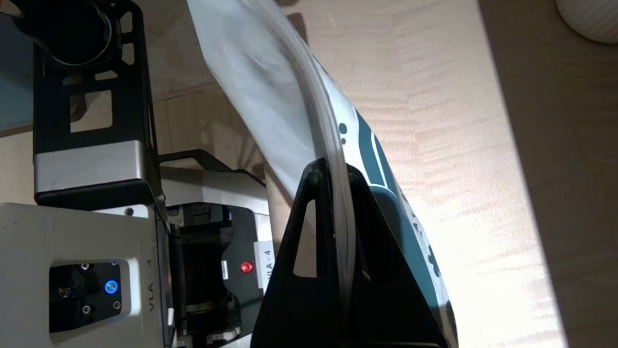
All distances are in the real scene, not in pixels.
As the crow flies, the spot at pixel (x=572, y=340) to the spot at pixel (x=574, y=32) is 25.1 centimeters.
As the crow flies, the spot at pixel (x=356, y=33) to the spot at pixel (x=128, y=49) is 36.0 centimeters.
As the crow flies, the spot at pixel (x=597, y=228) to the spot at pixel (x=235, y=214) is 67.5 centimeters.
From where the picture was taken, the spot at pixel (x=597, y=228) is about 27.5 centimeters away.
